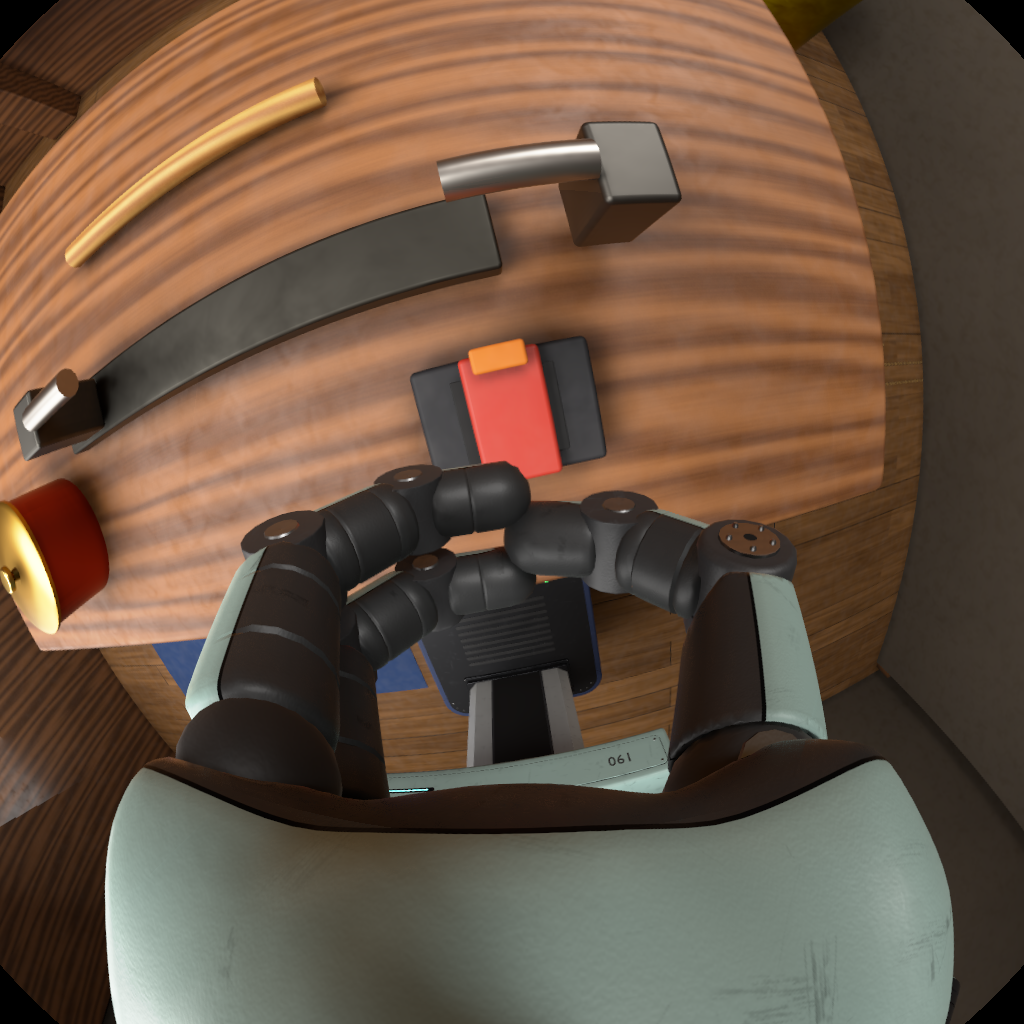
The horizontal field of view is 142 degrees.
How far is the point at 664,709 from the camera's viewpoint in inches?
61.71

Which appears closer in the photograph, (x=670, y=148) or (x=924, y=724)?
(x=670, y=148)

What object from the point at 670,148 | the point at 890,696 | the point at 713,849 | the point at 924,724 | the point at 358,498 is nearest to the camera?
the point at 713,849

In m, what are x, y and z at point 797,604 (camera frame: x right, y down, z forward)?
(0.063, 0.020, 0.074)

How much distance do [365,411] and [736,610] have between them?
333 millimetres

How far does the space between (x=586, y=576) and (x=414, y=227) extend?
0.952 feet

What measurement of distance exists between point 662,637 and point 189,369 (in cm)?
154.7

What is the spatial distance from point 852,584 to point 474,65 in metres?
2.132

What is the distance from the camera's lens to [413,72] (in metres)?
0.219

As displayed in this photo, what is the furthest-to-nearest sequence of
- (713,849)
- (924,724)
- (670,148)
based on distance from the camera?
(924,724) → (670,148) → (713,849)

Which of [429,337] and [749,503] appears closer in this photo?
[429,337]

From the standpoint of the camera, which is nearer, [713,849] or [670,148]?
[713,849]

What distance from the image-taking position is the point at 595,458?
1.067 feet

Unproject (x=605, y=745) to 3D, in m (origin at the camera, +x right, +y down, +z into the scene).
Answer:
(0.132, 0.330, 0.508)

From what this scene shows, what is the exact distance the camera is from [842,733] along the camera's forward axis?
1450 millimetres

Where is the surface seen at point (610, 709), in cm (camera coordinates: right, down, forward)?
(40.8, 81.8, 154.1)

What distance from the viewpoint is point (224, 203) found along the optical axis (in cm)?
25.1

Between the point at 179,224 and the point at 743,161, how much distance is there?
0.575 meters

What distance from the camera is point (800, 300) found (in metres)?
0.309

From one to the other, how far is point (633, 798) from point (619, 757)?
55.9 centimetres

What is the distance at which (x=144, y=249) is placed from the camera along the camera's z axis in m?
0.252

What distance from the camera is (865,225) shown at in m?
0.886

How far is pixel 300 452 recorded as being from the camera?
0.344m
